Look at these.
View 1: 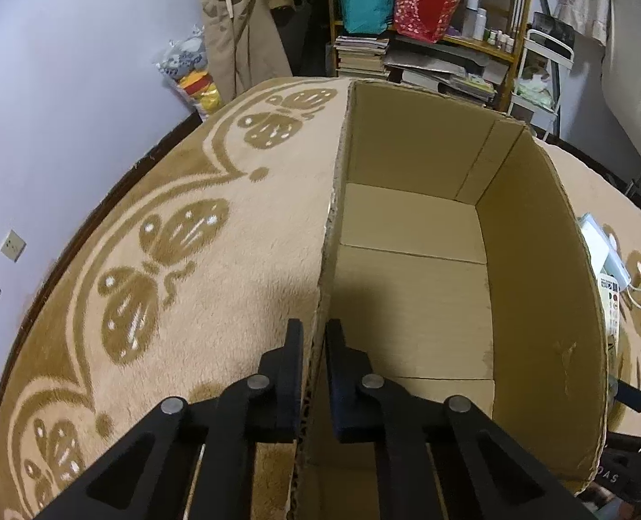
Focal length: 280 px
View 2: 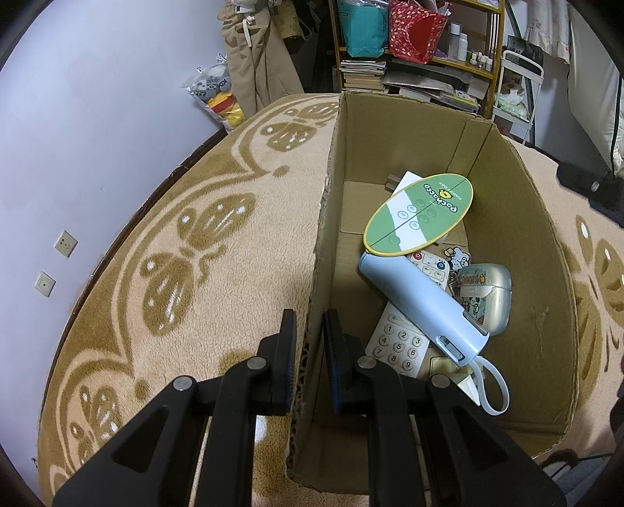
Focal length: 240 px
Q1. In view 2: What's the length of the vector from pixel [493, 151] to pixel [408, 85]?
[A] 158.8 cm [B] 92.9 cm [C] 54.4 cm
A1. [B]

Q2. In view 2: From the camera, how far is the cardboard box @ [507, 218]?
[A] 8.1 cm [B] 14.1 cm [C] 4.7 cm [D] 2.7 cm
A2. [B]

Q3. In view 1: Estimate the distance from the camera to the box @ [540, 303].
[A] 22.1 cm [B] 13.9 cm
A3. [B]

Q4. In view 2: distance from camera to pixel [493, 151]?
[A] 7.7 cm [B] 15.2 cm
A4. [B]

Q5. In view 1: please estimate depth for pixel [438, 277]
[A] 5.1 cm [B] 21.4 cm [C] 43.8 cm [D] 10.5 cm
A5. [B]

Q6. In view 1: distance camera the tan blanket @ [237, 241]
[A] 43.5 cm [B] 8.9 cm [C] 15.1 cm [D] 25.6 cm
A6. [D]

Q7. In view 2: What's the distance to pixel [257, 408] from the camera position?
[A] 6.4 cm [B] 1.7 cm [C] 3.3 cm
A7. [A]

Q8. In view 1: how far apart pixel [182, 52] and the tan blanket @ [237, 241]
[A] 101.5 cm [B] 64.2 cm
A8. [A]

